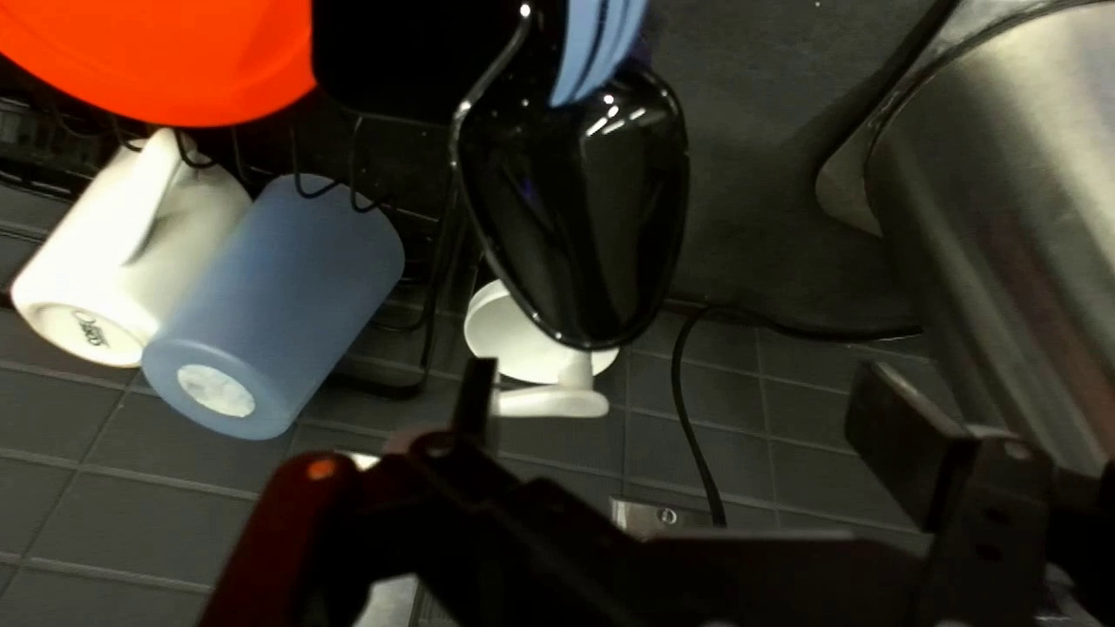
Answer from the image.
* **the white cup near column 121, row 261 grasp width (cm):** 7
* **distance camera to the blue cup near column 274, row 305 (cm):** 30
* **the white cup near column 121, row 261 len (cm):** 11
* **the white cup near column 121, row 261 depth value (cm):** 29
